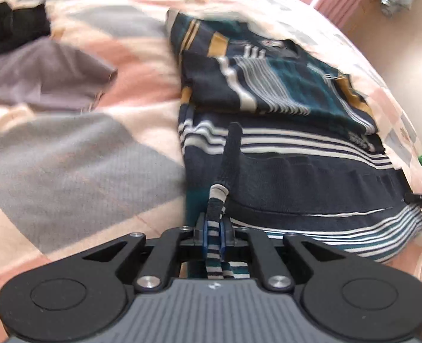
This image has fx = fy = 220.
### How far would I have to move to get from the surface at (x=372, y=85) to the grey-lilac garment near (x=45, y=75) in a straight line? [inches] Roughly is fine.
30 inches

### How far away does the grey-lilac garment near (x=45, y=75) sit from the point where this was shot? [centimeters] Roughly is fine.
18 centimeters

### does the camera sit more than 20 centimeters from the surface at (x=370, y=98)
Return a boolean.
True

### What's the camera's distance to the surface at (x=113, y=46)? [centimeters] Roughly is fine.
23 centimeters

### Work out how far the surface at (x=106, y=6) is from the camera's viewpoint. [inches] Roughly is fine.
11 inches

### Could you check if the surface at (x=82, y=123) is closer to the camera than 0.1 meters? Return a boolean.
False

